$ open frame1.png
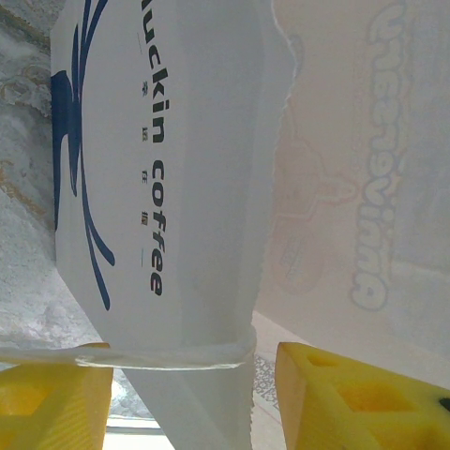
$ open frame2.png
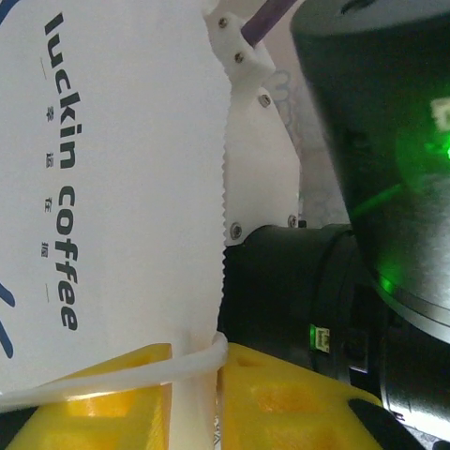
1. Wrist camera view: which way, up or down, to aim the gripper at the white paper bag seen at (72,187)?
up
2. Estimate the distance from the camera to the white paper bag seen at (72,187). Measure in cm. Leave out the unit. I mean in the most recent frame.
13.3
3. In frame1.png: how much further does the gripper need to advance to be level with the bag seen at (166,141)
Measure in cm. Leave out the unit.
5.9
